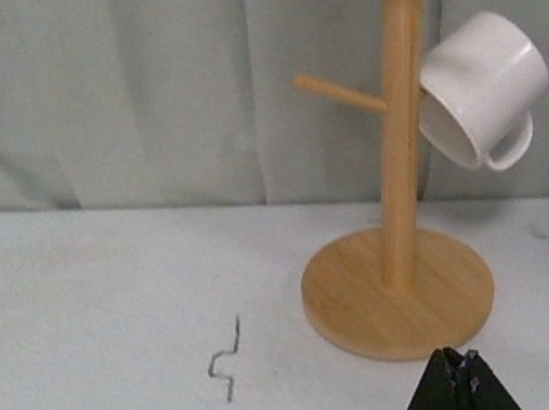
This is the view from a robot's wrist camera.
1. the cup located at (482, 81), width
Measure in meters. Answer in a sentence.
The width across the cup located at (482, 81) works out to 0.068 meters.
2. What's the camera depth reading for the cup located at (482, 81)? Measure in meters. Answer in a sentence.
The camera is separated from the cup located at (482, 81) by 0.401 meters.
